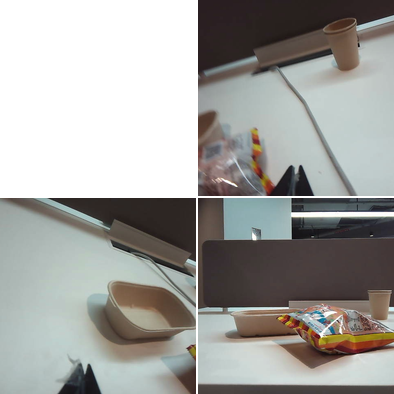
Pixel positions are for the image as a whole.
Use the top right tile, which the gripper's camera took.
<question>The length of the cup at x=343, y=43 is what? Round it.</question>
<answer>12 cm</answer>
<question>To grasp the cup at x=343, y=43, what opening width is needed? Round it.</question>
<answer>6 cm</answer>
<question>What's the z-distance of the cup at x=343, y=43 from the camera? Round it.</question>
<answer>40 cm</answer>
